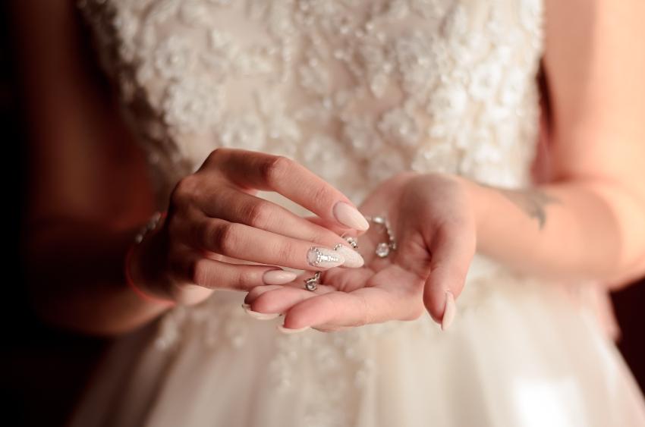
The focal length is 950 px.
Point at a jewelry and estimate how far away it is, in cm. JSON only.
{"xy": [391, 241], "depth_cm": 59.3}
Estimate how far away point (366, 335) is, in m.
0.72
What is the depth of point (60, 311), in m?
0.81
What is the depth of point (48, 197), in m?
0.85
